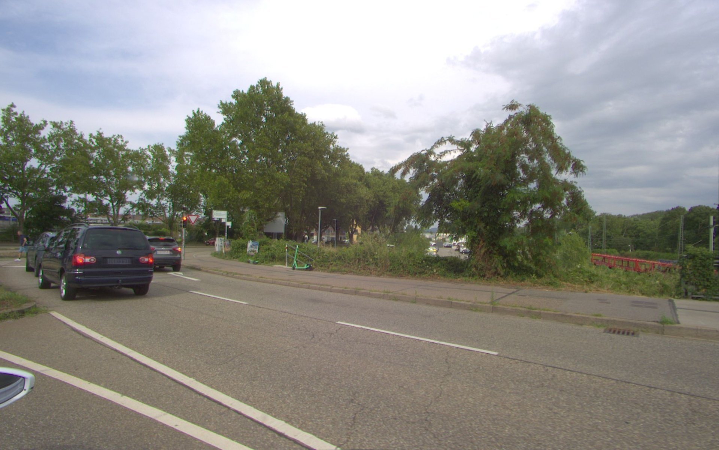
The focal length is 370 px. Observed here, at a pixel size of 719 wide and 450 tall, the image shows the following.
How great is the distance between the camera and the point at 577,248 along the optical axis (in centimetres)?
4815

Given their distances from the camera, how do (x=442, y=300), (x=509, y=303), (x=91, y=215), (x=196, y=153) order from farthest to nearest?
1. (x=91, y=215)
2. (x=196, y=153)
3. (x=442, y=300)
4. (x=509, y=303)

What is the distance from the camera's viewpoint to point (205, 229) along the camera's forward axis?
244 feet

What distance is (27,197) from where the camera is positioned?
141ft

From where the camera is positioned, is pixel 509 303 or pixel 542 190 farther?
pixel 542 190

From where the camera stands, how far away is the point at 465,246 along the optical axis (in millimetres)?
13887

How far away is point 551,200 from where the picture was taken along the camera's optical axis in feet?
36.5

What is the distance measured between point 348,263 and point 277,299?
767 cm

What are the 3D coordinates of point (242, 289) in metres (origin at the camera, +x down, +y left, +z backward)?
(1.69, 3.59, -11.26)

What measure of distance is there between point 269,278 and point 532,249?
30.8ft

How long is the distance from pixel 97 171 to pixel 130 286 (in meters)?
52.1

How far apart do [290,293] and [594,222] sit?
9.26 m

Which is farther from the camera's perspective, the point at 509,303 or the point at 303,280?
the point at 303,280

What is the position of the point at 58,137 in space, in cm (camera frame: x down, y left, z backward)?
(-1085, 3588, -4376)

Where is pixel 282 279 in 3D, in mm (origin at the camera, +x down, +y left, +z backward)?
(1685, 2828, -13456)

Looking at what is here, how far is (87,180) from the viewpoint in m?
43.9

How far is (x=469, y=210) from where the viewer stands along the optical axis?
1203cm

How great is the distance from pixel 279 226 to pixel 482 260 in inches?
1681

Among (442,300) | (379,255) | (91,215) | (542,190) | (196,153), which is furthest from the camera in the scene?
(91,215)

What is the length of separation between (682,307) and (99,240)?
1306 cm

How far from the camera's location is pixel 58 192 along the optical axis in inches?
1852

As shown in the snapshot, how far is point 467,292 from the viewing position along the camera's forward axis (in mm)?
10134

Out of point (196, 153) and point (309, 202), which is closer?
point (196, 153)
